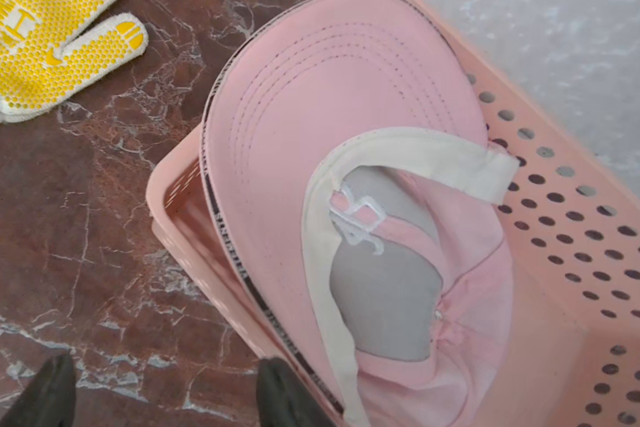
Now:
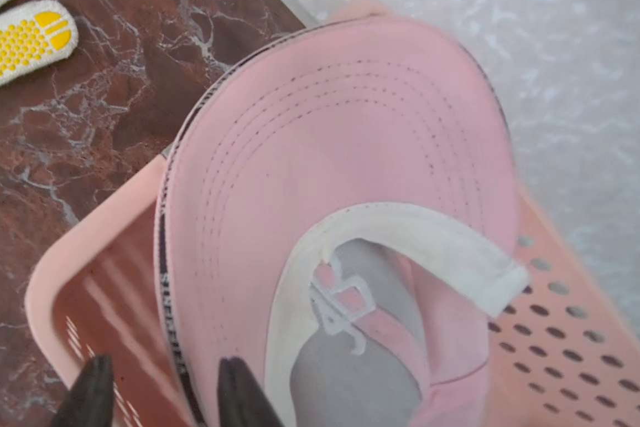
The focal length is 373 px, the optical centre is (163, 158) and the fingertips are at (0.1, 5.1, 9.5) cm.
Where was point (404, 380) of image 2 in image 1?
[423, 266]
